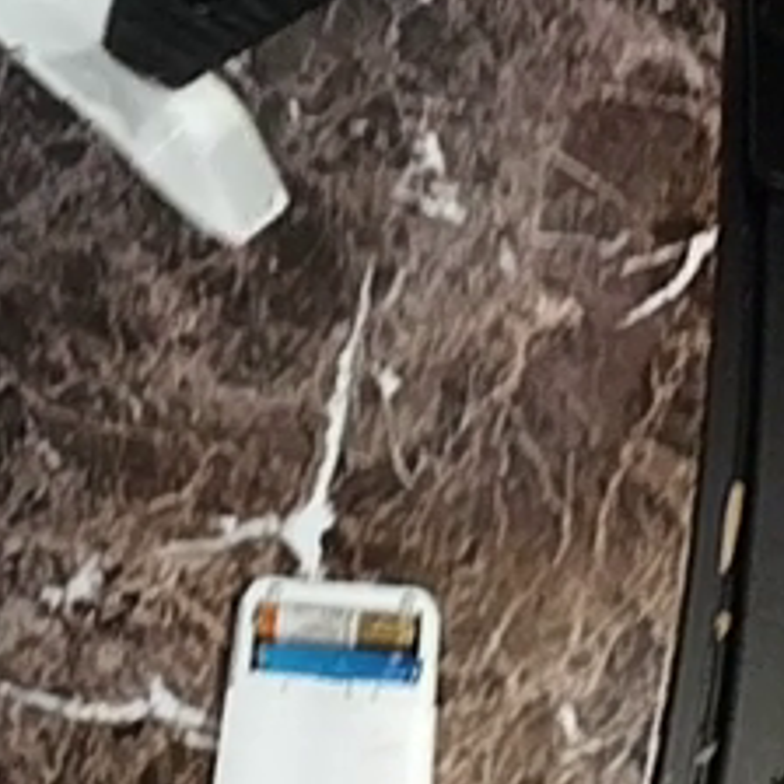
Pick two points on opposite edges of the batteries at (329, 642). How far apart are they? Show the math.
True size: about 4.4 cm
Edges: (257, 638), (421, 649)
Size in the image = sqrt((421 - 257)^2 + (649 - 638)^2) = 164 px
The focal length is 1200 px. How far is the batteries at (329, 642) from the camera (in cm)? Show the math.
Depth = focal length * true size / size in the image = 1200 * 4.4 / 164 = 32.2 cm
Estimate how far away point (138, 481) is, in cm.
35.7
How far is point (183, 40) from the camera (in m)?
0.18
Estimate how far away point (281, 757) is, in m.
0.28
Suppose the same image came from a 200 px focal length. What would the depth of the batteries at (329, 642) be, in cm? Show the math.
Depth = focal length * true size / size in the image = 200 * 4.4 / 164 = 5.4 cm
